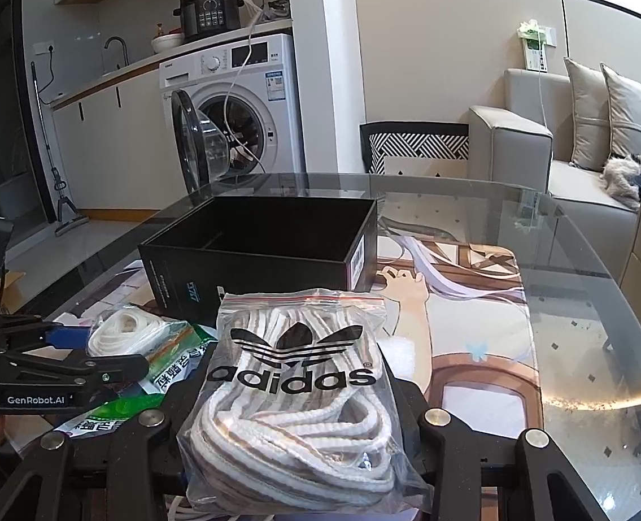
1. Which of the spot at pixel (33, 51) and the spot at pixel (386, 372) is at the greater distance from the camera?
spot at pixel (33, 51)
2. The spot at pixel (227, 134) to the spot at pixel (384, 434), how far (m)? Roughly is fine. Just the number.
1.4
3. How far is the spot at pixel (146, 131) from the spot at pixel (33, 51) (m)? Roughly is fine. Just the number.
1.3
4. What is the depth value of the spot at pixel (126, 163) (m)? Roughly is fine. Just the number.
1.7
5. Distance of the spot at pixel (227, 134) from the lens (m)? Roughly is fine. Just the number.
1.3
